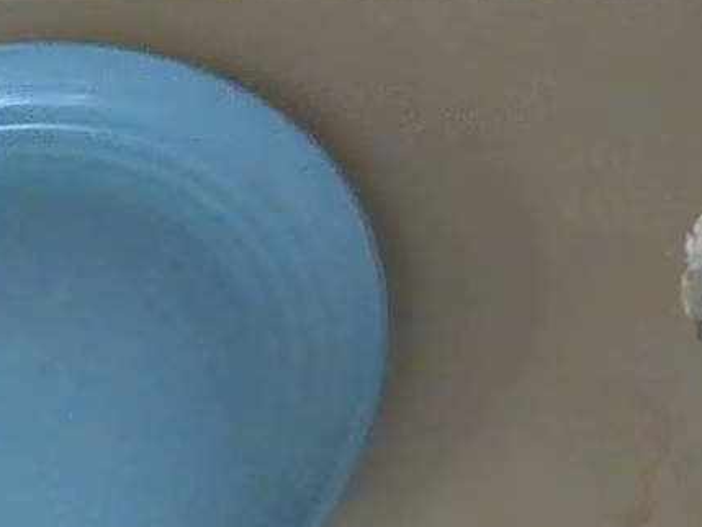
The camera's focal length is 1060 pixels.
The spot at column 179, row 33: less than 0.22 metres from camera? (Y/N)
N.
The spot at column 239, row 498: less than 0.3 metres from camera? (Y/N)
Y.
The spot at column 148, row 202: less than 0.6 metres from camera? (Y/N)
Y.
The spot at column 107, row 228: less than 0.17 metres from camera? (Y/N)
N.
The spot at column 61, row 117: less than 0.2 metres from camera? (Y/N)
N.
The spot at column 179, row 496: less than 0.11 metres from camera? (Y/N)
N.
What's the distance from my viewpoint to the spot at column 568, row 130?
Around 0.314 metres.
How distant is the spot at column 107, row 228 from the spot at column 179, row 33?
Around 0.092 metres.
